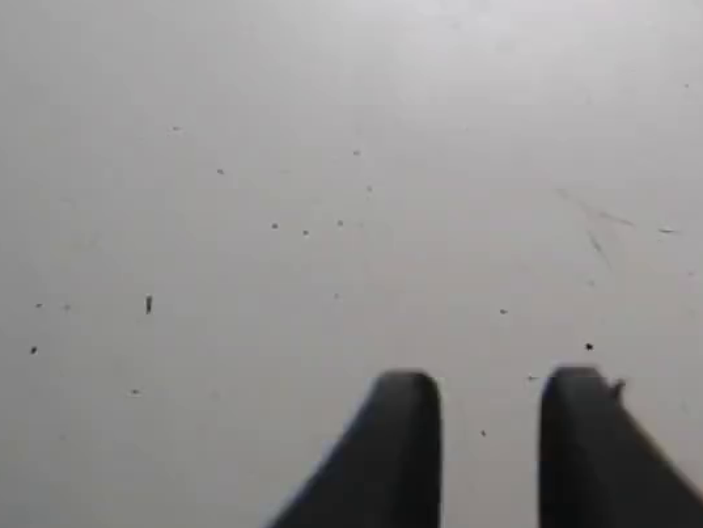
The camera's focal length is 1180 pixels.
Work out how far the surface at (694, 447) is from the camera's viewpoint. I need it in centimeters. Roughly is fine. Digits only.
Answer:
29
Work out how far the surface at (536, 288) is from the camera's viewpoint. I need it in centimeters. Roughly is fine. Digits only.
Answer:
30
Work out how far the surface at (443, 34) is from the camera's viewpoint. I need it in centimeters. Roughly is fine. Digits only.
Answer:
31
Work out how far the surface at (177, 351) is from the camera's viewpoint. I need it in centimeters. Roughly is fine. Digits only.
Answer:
30
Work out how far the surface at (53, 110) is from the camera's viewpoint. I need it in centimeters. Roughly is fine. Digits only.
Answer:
31
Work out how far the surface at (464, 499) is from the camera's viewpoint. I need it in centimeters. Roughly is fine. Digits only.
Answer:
29
